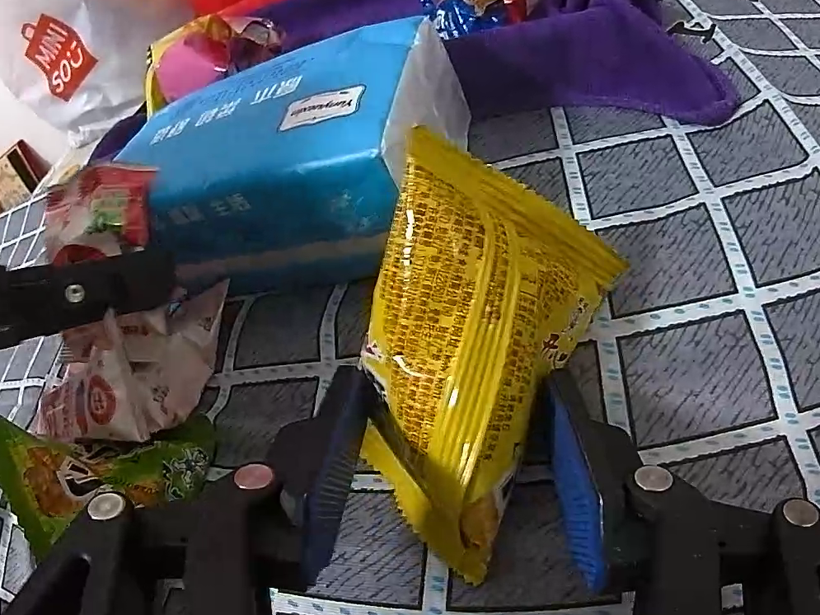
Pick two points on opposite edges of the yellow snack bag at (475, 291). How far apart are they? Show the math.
Actual size ~ 7.0 cm
Edges: (388, 482), (525, 185)
Size in pixels = sqrt((525 - 388)**2 + (482 - 185)**2) = 327 px
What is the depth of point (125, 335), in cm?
13.3
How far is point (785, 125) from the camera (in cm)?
15.0
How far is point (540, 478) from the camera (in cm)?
10.9
